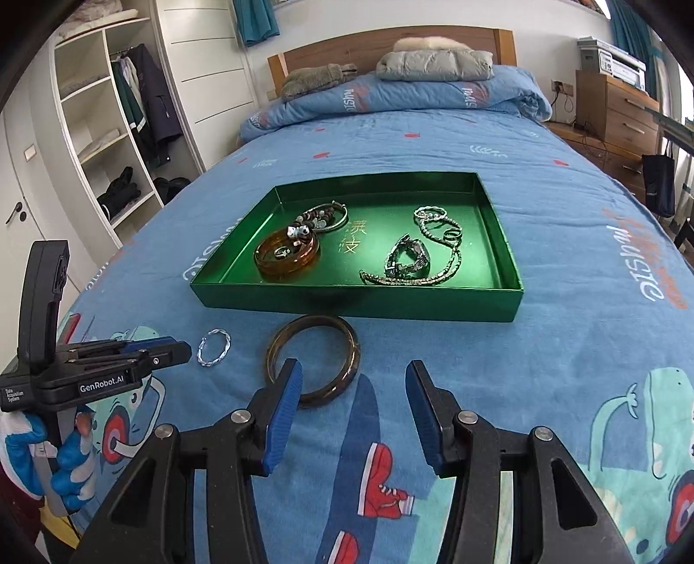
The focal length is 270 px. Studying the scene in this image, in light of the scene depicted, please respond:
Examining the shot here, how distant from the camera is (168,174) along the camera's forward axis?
1282mm

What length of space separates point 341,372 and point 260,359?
2.99 inches

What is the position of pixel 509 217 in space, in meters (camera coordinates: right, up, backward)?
(0.191, 0.096, -0.276)

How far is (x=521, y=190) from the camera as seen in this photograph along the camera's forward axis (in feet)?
1.06

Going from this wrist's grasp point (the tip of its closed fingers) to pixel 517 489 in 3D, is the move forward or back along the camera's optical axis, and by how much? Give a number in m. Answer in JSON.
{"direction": "back", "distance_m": 0.075}

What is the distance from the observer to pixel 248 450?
0.212ft

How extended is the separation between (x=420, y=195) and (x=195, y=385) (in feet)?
1.12

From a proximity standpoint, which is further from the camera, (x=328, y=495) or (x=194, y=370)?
(x=194, y=370)

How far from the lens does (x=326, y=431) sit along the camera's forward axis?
6.09 inches

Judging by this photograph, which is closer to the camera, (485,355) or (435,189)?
(485,355)

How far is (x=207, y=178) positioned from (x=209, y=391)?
0.82m

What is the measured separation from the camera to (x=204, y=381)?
201 millimetres

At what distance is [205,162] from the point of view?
49.09 inches

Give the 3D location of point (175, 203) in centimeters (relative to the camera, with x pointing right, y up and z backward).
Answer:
(-54.3, 28.2, -65.1)

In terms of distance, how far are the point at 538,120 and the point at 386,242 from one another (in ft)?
4.09

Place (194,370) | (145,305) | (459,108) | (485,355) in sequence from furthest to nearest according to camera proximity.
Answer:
1. (459,108)
2. (145,305)
3. (194,370)
4. (485,355)

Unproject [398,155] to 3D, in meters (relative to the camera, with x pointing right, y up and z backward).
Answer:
(0.093, 0.286, -0.488)

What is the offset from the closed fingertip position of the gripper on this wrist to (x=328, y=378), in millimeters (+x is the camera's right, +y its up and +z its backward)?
(-18, -21, -50)

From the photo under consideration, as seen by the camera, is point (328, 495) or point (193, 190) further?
point (193, 190)

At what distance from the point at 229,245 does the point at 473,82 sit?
1.22 m

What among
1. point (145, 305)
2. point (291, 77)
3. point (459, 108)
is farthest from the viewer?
point (291, 77)

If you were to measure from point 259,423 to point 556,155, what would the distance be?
75.7 centimetres

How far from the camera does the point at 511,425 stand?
13.1 cm

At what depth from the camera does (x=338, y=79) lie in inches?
39.24

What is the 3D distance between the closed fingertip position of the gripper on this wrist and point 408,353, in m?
0.07

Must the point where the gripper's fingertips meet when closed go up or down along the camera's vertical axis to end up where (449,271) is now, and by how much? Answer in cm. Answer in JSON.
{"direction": "up", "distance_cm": 5.8}

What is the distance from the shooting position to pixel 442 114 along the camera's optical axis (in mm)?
824
